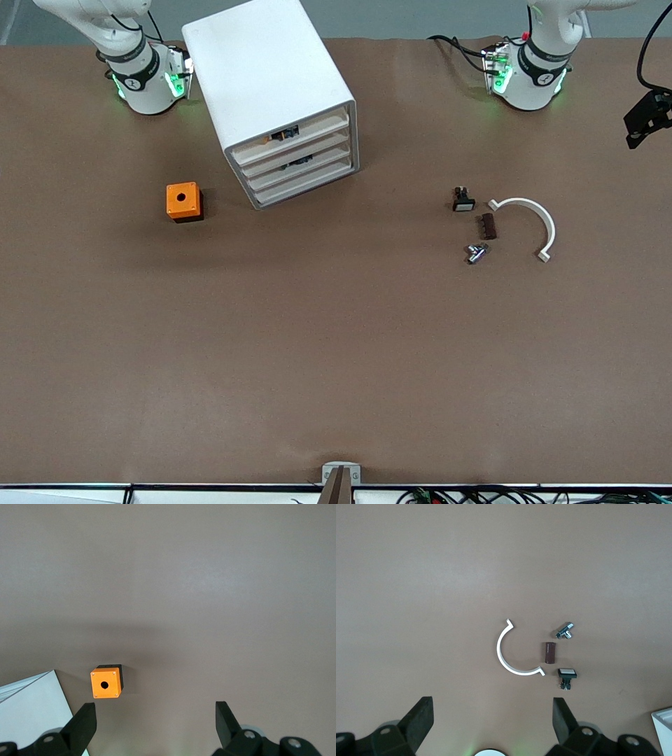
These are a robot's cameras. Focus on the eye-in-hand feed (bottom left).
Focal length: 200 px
Question: How far does the arm still need to advance before the fingertips are even with the orange cube @ (106, 682) (inches)? Leave out the unit.
Answer: 16

Question: Would lining up on the orange cube @ (106, 682) mean heading right?
Answer: No.

